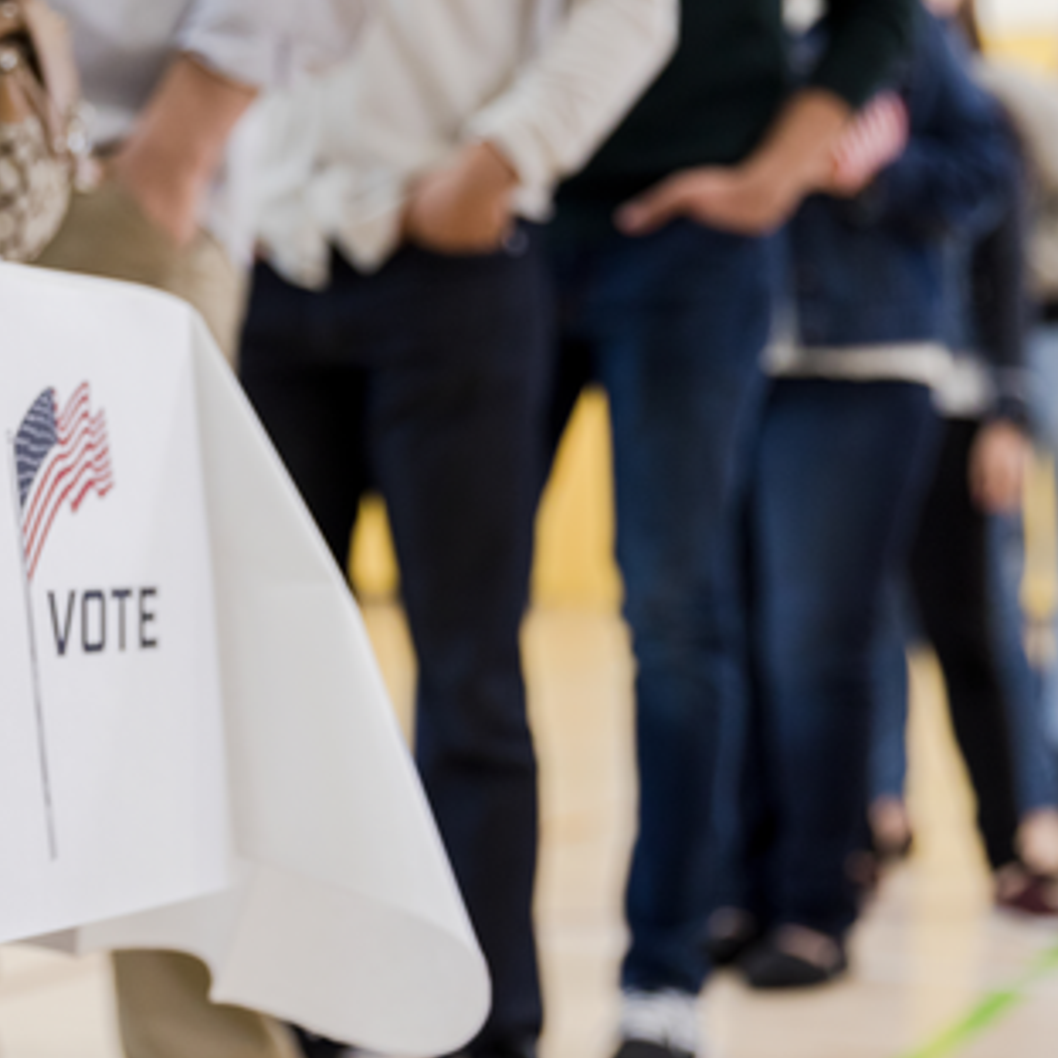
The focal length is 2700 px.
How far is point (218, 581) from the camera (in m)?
1.826
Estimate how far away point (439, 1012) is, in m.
1.827
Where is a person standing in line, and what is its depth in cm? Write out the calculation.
Location: (859, 506)
Edges: (785, 988), (920, 5)
Apparent span = √((920 - 785)² + (988 - 5)²) = 992 px
Actual span ≈ 133.2 cm
Depth = focal length · actual span / apparent span = 2700 · 133.2 / 992 = 362.5 cm
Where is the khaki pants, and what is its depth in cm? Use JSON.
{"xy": [164, 1002], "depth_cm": 233.9}
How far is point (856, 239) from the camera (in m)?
3.620
